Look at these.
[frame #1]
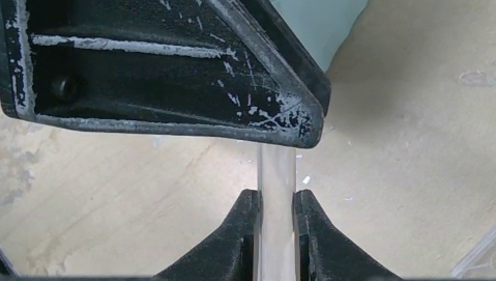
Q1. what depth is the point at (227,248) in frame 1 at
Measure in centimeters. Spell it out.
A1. nine centimetres

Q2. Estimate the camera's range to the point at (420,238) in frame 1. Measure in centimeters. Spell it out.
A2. thirty centimetres

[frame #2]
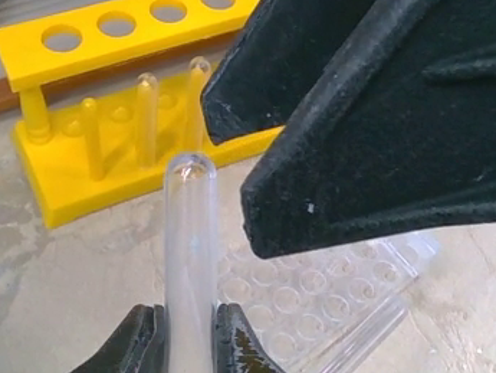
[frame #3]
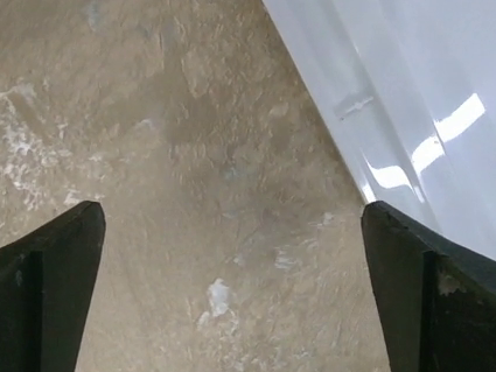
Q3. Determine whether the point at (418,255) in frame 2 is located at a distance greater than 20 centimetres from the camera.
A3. yes

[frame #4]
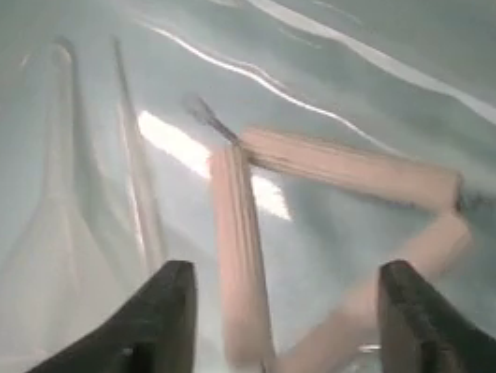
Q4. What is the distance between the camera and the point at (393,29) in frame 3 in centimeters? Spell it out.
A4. seventeen centimetres

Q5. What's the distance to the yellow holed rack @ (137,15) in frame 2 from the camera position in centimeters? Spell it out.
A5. thirty-five centimetres

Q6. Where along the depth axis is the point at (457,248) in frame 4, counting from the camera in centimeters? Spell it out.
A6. twenty-two centimetres

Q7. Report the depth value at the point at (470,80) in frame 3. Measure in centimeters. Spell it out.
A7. eighteen centimetres

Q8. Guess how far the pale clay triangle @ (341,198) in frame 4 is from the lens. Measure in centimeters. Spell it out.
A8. twenty-three centimetres

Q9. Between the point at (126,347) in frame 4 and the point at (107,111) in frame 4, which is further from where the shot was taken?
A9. the point at (107,111) in frame 4

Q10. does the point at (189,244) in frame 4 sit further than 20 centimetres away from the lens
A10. yes

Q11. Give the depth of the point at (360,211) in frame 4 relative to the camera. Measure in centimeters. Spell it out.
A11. twenty-three centimetres

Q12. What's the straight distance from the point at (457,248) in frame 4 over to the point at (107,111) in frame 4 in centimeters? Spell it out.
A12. eleven centimetres

